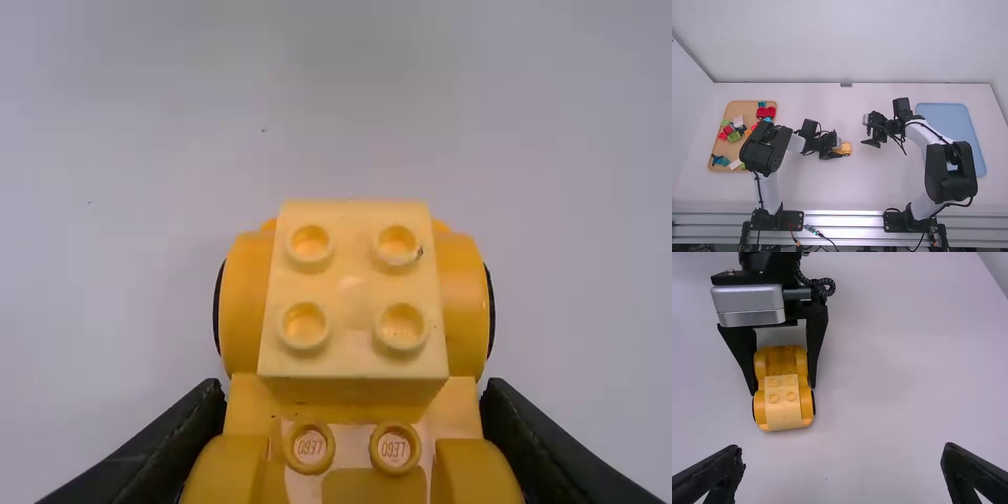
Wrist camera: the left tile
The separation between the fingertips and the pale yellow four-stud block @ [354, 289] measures 1.4 inches.
